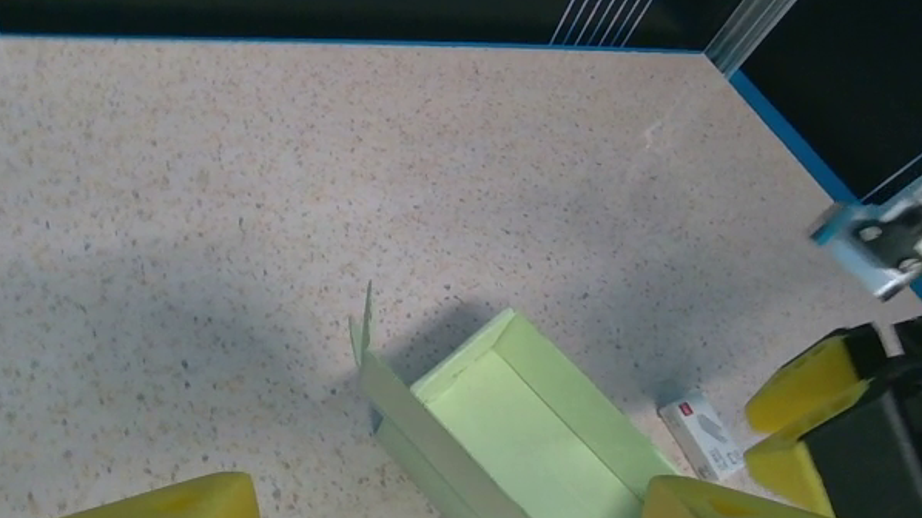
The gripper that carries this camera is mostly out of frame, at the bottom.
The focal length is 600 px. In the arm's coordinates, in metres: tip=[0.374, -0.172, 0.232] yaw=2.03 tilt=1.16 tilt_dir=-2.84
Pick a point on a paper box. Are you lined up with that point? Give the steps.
Paper box: at (514, 446)
Going straight down, the gripper lands: below the image
Gap right in the image: about 0.119 m
Gap up in the image: about 0.113 m
Image right, in the arm's axes = (cos(yaw), sin(yaw)) = (cos(2.03), sin(2.03)) = (-0.443, 0.896)
Image up, in the arm's axes = (-sin(yaw), cos(yaw)) = (-0.896, -0.443)
Move = gap right * image right + gap up * image up = 0.119 * (-0.443, 0.896) + 0.113 * (-0.896, -0.443) = (-0.154, 0.057) m
Goal = tip + move = (0.374, -0.172) + (-0.154, 0.057) = (0.220, -0.115) m
Distance to move = sqrt((-0.154)^2 + 0.057^2) = 0.164 m
Lined up (within 0.02 m)? 0.164 >= 0.02, so no
